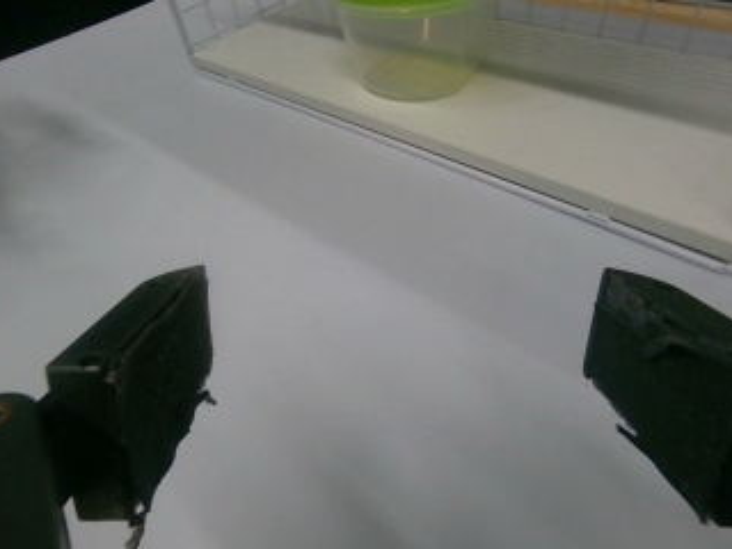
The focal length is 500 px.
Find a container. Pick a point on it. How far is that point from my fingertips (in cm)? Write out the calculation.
Where the fingertips would meet: at (388, 303), depth ≈ 11.2 cm
Container: at (415, 40), depth ≈ 26.8 cm
Forward = object depth - fingertip depth = 26.8 - 11.2 = 15.6 cm
Right of the fingertips ≈ 2.7 cm
Down from the fingertips ≈ -13.3 cm
Total distance = √(forward² + right² + down²) = √(15.6² + 2.7² + (-13.3)²) = 20.7 cm
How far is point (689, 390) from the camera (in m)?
0.065
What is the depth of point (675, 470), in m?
0.069
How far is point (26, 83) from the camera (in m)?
0.442
